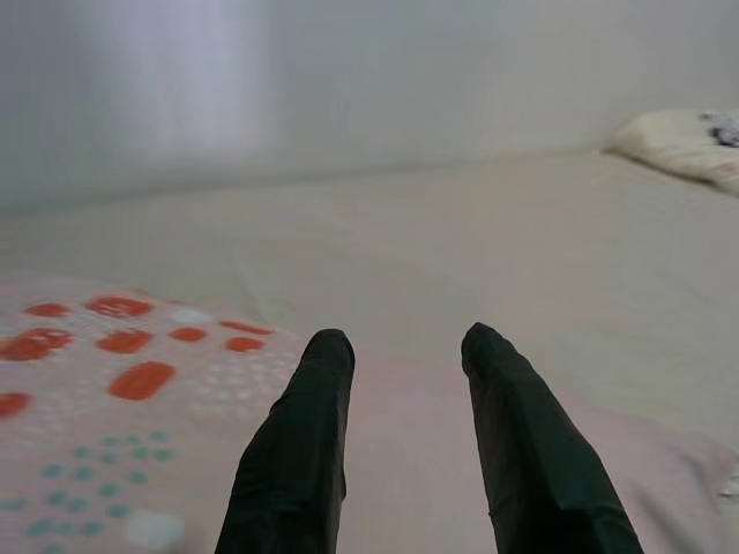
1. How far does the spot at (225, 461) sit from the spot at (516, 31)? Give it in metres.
0.91
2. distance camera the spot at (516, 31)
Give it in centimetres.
87
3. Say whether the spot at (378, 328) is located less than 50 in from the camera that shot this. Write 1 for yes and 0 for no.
1
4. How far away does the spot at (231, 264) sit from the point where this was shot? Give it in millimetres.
621
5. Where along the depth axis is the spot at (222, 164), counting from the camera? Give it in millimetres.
808
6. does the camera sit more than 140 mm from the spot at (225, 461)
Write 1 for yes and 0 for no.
1
